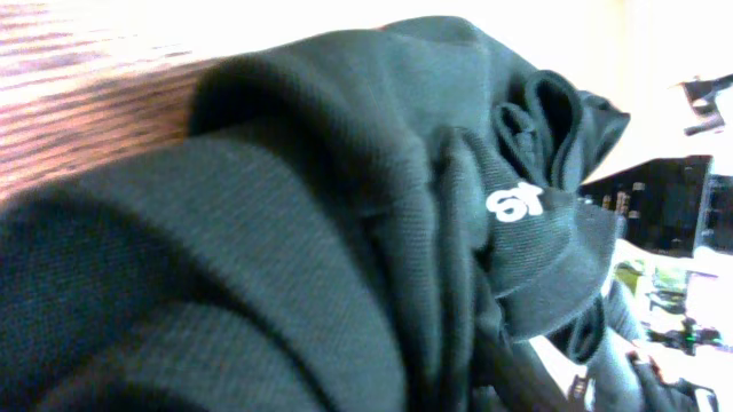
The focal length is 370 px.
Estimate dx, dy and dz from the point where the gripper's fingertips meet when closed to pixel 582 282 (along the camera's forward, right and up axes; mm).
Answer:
(12, 64, 12)

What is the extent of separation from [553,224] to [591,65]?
383 mm

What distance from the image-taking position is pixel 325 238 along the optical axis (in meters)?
0.07

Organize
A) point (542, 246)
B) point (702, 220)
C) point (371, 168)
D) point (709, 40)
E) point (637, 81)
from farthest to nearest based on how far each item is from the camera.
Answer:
point (637, 81) → point (709, 40) → point (702, 220) → point (542, 246) → point (371, 168)

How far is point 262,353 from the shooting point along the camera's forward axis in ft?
0.19

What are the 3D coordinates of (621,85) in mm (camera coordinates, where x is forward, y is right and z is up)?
(570, 393, 189)

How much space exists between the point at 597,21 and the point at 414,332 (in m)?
0.47

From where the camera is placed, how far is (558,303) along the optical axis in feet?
0.35

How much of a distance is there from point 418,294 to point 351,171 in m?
0.03

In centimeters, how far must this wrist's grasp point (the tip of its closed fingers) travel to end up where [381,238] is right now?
3.2

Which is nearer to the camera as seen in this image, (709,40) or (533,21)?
(533,21)

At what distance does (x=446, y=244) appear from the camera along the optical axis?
0.09 metres

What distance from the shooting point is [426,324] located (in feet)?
0.26

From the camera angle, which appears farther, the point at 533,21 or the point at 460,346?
the point at 533,21

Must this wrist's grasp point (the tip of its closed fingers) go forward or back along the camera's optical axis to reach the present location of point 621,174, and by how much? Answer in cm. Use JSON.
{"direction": "forward", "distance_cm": 18.7}

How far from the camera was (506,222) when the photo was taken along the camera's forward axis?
0.10m

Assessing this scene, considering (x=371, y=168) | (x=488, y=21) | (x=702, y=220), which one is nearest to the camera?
(x=371, y=168)

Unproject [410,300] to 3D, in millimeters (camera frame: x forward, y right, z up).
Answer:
(79, 9, -20)

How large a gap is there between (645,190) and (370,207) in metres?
0.27

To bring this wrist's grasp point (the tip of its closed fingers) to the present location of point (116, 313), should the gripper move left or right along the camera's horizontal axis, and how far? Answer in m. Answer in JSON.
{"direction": "left", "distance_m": 0.041}

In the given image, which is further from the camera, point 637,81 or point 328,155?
point 637,81

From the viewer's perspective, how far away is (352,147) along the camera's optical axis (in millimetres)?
77

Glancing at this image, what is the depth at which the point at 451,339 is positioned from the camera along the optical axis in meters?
0.08

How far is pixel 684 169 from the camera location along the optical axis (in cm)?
23.7

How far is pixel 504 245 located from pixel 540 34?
0.743ft

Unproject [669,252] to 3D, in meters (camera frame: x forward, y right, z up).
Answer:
(0.237, 0.195, -0.029)
